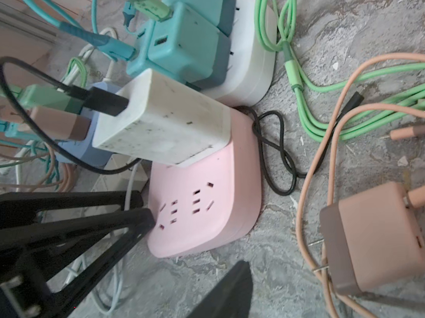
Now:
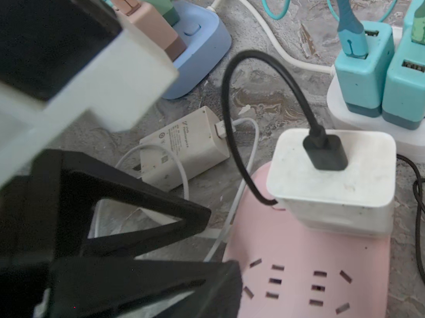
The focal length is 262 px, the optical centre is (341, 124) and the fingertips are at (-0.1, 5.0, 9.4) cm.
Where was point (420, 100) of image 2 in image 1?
[181, 60]
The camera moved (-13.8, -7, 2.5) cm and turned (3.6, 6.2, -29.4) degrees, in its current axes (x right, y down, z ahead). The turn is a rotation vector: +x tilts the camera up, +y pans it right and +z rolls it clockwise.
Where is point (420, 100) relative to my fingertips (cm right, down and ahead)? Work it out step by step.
Same point in image 1: (181, 60)
Lens distortion: small
With the camera's turn undone = (181, 60) rotated by (-3.6, -6.2, 29.4) degrees = (197, -7)
Shift in x = 197 - 420 = -223 px
Pixels from centre = 197 - 341 = -144 px
Depth = (focal length * move right - pixels from centre * move ahead) / shift = (262 * (-13.8) - (-144) * 2.5) / (-223) = (-3615.6 - (-360)) / (-223) = -3255.6 / (-223) = 14.6 cm
Right of the camera = (x - centre x) * depth / focal length = (420 - 341) * 14.6 / 262 = 4.4 cm
Down from the camera = (y - centre y) * depth / focal length = (100 - 124) * 14.6 / 262 = -1.3 cm
Offset = (right, down, depth) - fingertips = (4.4, -1.3, 14.6) - (-0.1, 5.0, 9.4) = (4.5, -6.3, 5.2) cm
Is that point where the fingertips would close? no
